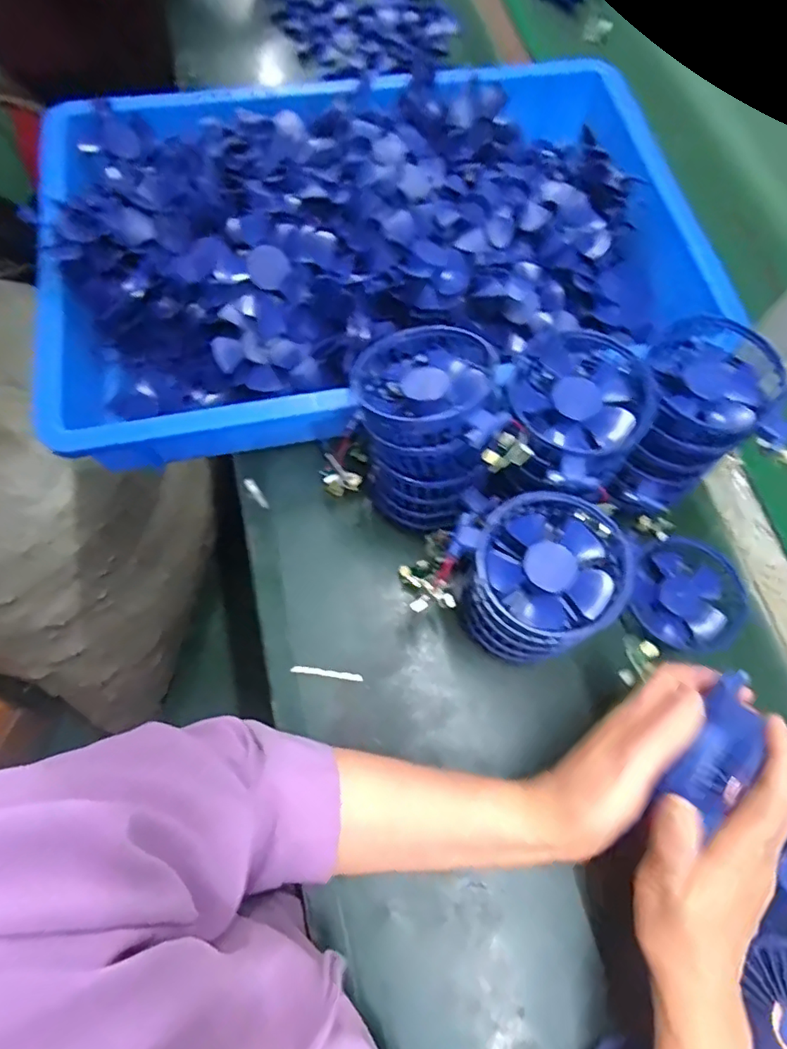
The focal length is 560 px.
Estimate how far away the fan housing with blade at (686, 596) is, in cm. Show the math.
Edges: (627, 607), (749, 606)
True span ≈ 9.7 cm
Span in pixels = sqrt((749 - 627)^2 + (607 - 606)^2) = 122 px
Distance from the camera = focal length * true span / span in pixels = 560 * 9.7 / 122 = 44.5 cm
